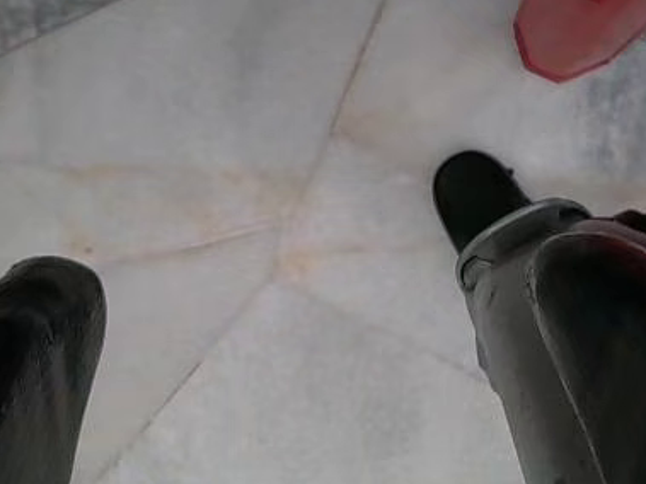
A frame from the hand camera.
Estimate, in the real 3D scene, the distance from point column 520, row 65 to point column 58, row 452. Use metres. Looks like 0.590 metres.
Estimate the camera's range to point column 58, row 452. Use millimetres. Roughly 84 millimetres.
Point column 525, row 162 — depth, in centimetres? The depth is 61.6 centimetres.
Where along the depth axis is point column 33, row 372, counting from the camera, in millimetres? I'd say 71 millimetres.
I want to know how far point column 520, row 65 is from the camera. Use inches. It's roughly 23.9 inches from the lens.
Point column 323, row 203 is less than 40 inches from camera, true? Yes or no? Yes.
